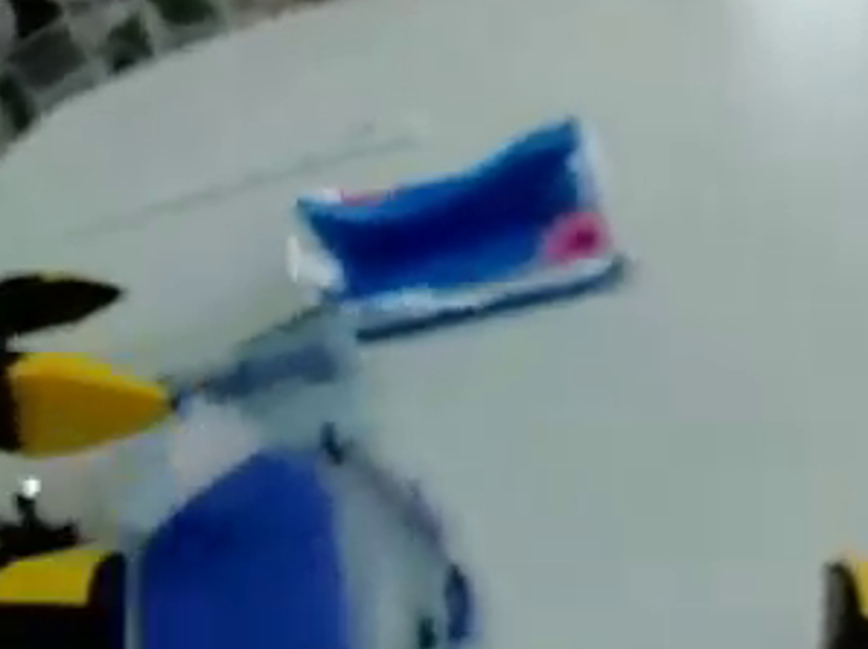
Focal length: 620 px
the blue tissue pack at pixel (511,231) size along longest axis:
0.130 metres
